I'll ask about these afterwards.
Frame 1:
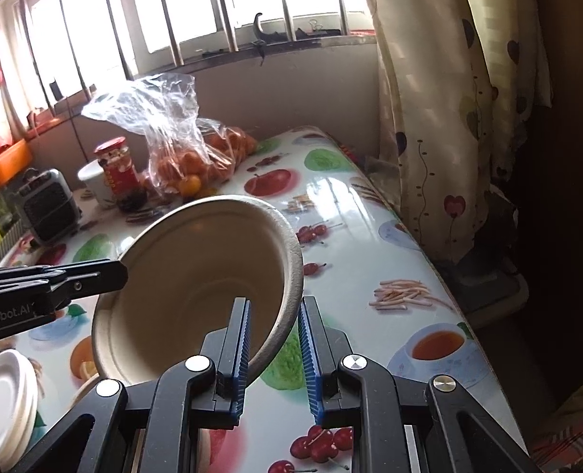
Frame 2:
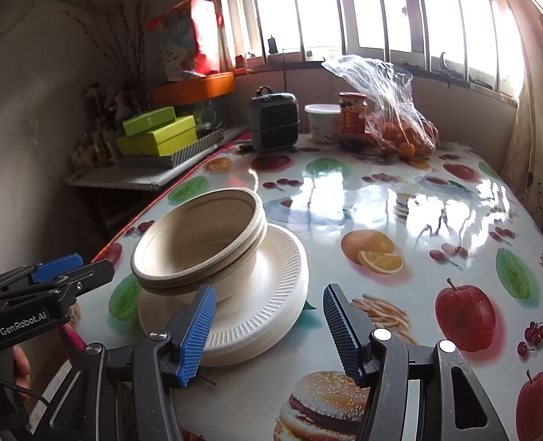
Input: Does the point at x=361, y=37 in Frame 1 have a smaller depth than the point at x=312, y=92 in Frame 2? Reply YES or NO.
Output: YES
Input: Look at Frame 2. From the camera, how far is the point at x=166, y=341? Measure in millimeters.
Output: about 69 millimetres
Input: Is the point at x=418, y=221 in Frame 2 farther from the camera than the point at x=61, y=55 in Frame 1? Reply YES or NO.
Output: NO
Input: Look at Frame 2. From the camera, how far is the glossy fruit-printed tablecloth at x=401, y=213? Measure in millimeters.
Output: about 296 millimetres
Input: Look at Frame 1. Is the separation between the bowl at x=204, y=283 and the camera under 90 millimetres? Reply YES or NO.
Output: NO
